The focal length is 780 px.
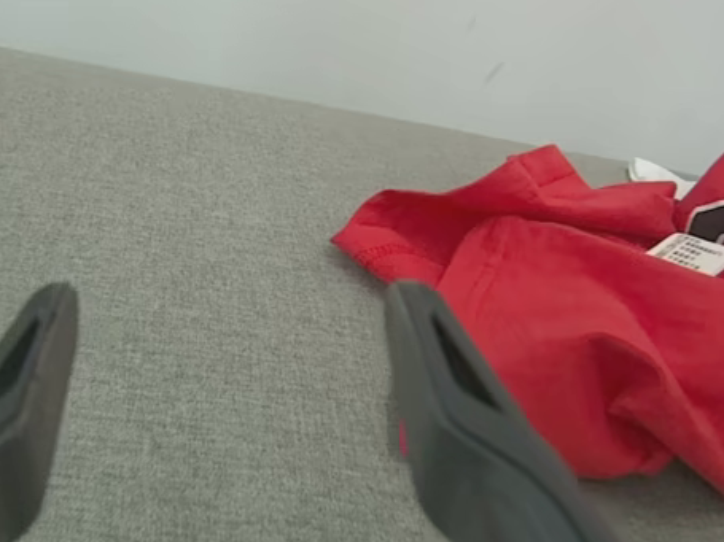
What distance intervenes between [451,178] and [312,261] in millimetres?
129

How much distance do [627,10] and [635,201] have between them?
38.5 centimetres

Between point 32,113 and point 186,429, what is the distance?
0.190 metres

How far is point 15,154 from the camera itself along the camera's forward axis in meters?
0.287

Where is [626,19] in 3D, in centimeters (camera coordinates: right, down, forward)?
(20.3, -19.7, 63.9)

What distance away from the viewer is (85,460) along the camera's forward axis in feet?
0.625

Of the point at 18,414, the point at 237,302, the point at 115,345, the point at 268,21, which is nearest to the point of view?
the point at 18,414

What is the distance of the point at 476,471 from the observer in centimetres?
7.9

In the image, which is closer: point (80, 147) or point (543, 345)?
point (543, 345)

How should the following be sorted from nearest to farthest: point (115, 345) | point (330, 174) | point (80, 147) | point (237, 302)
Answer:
point (115, 345), point (237, 302), point (80, 147), point (330, 174)

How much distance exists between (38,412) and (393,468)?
150 millimetres

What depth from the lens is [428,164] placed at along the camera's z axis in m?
0.403

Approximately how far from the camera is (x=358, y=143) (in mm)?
400

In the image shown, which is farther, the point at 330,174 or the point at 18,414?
the point at 330,174

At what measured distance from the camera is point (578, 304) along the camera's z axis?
0.242m

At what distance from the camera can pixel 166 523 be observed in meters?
0.186

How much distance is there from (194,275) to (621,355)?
130 millimetres

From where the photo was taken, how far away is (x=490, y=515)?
7.5 cm

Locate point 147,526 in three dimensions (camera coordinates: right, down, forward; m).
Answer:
(-0.052, 0.062, 0.184)

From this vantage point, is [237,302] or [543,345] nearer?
[543,345]

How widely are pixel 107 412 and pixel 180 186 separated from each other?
0.406ft

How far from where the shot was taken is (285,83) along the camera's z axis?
1.986 ft

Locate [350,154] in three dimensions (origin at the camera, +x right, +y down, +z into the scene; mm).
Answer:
(-6, -56, 379)
